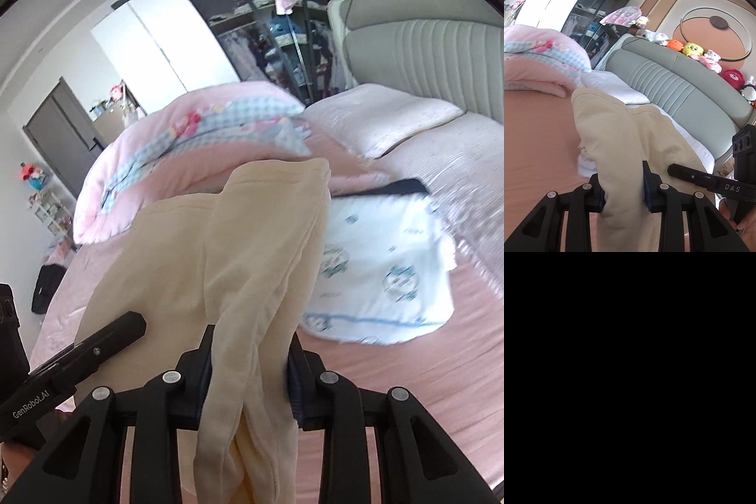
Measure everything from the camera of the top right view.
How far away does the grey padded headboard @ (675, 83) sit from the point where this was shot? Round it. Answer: 31 inches
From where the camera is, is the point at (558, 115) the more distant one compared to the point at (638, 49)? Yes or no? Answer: no
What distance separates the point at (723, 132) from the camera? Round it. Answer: 25 inches
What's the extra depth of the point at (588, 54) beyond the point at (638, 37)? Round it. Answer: 23 inches
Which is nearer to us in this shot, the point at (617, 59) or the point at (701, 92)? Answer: the point at (701, 92)
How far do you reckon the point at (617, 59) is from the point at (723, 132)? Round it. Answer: 45 inches
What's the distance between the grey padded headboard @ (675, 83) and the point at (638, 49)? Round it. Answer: 21 inches
